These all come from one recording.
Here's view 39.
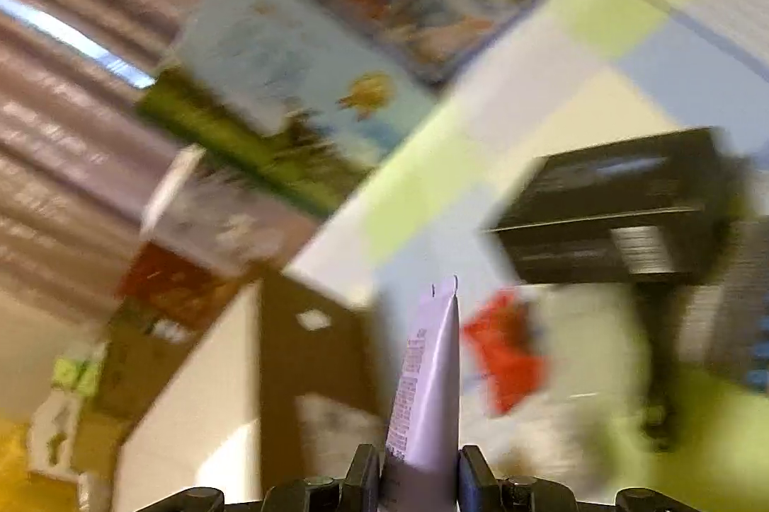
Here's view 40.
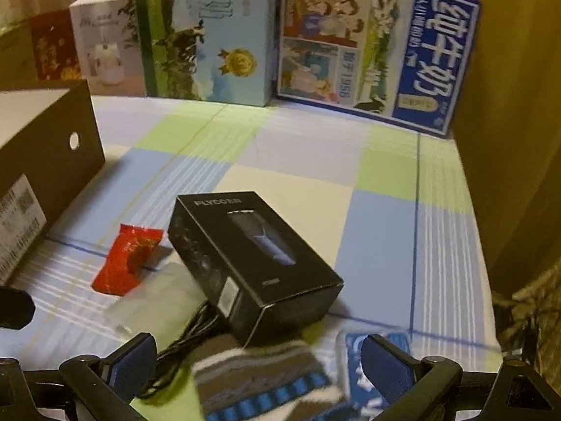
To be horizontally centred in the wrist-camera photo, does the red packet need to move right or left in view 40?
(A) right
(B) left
A

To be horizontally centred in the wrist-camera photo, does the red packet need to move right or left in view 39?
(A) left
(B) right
A

